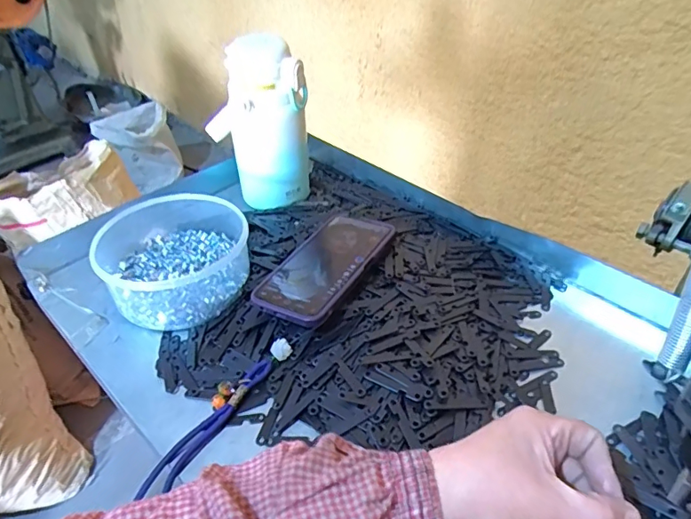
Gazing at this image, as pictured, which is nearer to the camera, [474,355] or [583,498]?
[583,498]

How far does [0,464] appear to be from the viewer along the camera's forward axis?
1.089 metres

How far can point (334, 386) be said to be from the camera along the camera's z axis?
419 millimetres

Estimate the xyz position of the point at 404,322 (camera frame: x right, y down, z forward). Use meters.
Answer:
(0.054, 0.057, 0.460)

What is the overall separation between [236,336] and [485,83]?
111.3 cm

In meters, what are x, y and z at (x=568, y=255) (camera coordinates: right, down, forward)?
(0.245, -0.004, 0.551)

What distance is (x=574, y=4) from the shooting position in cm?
106.6

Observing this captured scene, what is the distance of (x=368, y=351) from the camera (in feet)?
1.422

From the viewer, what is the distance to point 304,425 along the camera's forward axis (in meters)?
0.408

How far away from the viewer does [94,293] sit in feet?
1.776

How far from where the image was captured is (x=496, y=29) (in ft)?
4.032

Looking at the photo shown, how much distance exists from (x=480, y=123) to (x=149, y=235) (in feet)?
3.477

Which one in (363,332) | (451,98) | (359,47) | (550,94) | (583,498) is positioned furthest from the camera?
(359,47)

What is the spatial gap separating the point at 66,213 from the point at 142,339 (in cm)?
81.7

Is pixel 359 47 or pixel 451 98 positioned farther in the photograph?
pixel 359 47

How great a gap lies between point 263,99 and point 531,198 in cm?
100.9

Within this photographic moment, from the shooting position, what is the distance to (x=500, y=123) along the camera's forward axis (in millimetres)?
1344

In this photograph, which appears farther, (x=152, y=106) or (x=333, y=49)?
(x=152, y=106)

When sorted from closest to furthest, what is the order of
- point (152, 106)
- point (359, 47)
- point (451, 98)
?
point (451, 98)
point (359, 47)
point (152, 106)

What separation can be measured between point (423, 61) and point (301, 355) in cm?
122.0

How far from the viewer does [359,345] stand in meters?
0.441

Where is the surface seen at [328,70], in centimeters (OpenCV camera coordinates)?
(-6.1, -66.7, 177.5)

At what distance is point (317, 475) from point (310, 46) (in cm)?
173.7
